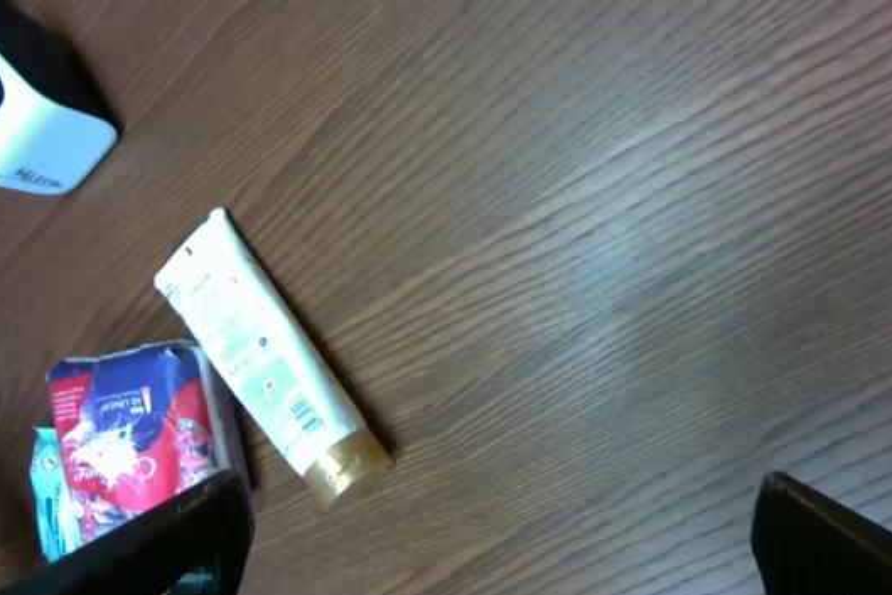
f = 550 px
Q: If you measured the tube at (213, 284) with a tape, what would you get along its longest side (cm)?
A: around 21.3 cm
